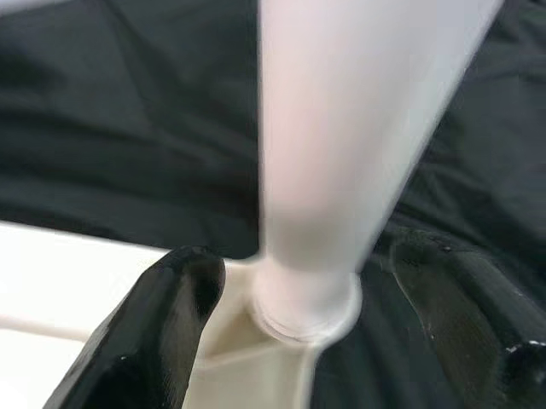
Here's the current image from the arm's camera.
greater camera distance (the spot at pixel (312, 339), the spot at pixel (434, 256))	spot at pixel (312, 339)
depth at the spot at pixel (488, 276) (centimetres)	7.0
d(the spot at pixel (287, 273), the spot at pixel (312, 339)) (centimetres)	7.3
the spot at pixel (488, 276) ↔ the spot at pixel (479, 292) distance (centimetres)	0.5
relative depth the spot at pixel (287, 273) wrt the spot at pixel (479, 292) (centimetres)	6.3
